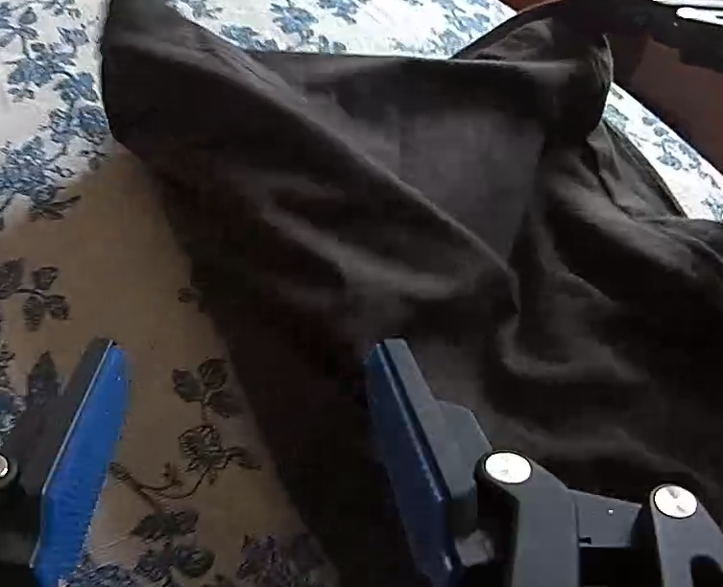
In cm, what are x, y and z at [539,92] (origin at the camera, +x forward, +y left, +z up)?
(20.6, -6.9, 7.2)

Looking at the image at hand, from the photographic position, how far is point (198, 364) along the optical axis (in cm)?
15.8

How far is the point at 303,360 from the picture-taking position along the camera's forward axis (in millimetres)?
163

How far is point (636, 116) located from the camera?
29.9cm

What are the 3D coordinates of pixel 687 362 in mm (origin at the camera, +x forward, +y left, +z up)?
(188, -117, -27)

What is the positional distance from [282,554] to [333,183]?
10.0 centimetres

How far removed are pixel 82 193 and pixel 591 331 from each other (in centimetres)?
17.7

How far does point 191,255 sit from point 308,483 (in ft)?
0.262

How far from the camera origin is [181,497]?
0.446ft

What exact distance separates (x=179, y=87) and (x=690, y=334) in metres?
0.192

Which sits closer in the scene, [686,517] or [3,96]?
[686,517]

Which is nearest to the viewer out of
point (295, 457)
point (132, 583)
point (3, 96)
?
point (132, 583)

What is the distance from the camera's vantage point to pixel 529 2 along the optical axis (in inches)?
48.02

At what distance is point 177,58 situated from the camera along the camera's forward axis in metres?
0.159

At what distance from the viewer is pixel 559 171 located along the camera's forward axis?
0.214 m

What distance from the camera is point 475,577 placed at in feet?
0.234

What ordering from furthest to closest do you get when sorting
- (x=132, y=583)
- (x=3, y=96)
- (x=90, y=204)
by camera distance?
(x=3, y=96)
(x=90, y=204)
(x=132, y=583)

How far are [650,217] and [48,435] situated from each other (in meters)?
0.224

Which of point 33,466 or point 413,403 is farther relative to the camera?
point 413,403

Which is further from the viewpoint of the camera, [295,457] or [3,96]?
[3,96]

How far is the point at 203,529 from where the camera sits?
132 millimetres

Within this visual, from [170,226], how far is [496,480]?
0.140 m

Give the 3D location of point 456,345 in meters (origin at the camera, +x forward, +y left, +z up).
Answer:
(0.169, -0.027, -0.015)
